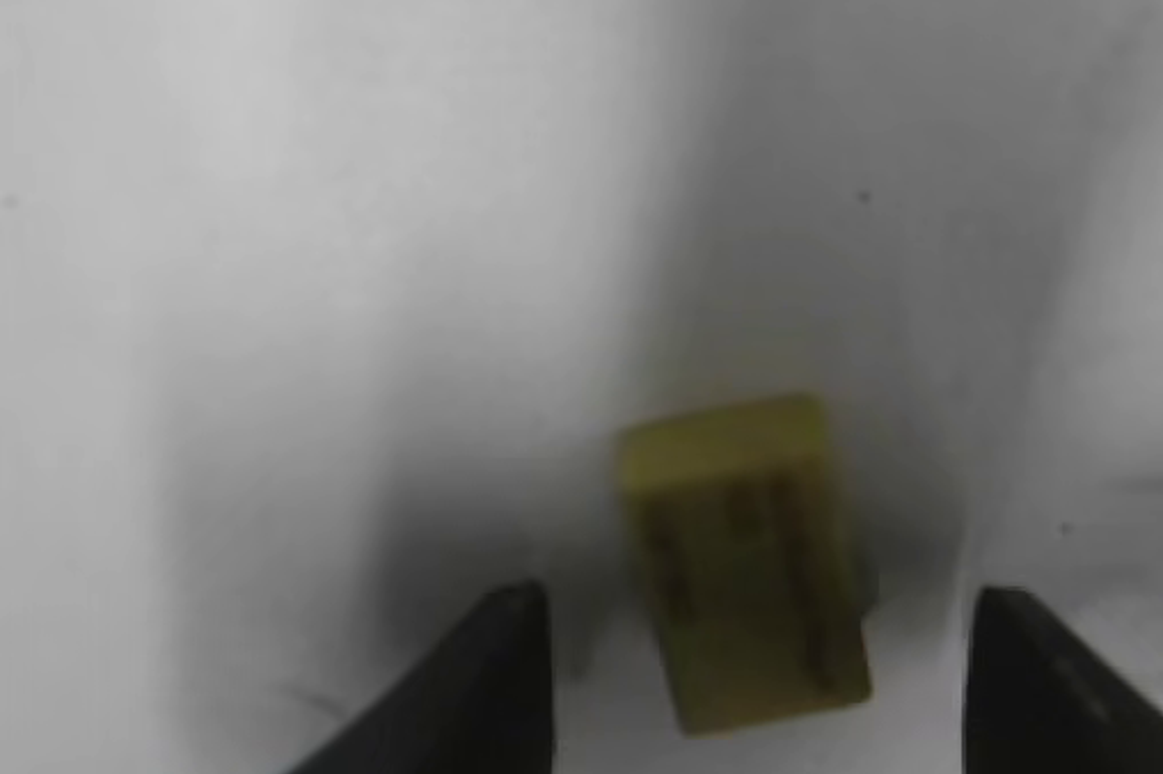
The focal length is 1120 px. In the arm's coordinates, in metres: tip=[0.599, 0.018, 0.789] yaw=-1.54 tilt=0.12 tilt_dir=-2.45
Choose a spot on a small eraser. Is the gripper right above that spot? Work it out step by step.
Small eraser: at (747, 566)
Going straight down, the gripper lands at: (759, 699)
Offset right in the picture ≈ -0.001 m
Offset up in the picture ≈ 0.017 m
Picture right, in the arm's axes = (cos(yaw), sin(yaw)) = (cos(-1.54), sin(-1.54)) = (0.031, -1.000)
Picture up, in the arm's axes = (-sin(yaw), cos(yaw)) = (1.000, 0.031)
Move = offset right × picture right + offset up × picture up = -0.001 × (0.031, -1.000) + 0.017 × (1.000, 0.031) = (0.017, 0.002) m
Goal = tip + move = (0.599, 0.018) + (0.017, 0.002) = (0.616, 0.020) m
Length of the move = √(0.017² + 0.002²) = 0.017 m
Lined up (within 0.02 m)? 0.017 < 0.02, so yes
